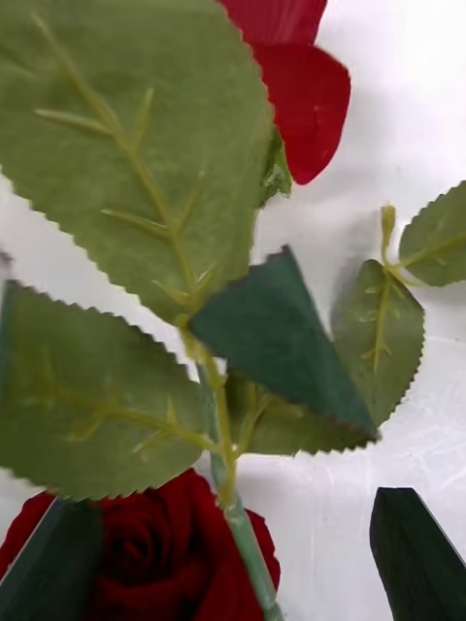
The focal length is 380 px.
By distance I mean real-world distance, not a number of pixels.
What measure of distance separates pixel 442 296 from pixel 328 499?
0.089 metres

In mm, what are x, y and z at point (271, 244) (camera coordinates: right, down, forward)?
(15, -23, 132)

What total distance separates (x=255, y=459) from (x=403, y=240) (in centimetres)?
9.6

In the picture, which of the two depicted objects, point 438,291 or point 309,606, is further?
point 309,606

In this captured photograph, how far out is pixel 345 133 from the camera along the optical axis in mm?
127

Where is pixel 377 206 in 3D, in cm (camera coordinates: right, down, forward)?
(5.2, -3.7, 13.1)

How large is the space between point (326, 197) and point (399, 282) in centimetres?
3.9

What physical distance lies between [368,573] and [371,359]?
9.5cm

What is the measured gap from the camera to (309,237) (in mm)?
132

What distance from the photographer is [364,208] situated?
0.431ft

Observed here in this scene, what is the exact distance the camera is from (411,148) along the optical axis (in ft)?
0.422

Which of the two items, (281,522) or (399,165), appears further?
(281,522)

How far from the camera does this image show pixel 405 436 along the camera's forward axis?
14.6 cm

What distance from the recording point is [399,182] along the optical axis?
0.428ft

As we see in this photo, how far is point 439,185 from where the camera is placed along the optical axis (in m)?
0.131

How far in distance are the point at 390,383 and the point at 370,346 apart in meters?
0.016

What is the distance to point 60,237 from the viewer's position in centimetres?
12.9

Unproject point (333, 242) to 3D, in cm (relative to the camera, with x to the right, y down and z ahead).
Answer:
(3.7, -2.4, 13.3)

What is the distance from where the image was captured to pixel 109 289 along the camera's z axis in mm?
133

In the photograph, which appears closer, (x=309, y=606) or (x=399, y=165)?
(x=399, y=165)

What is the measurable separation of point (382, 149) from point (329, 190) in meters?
0.022
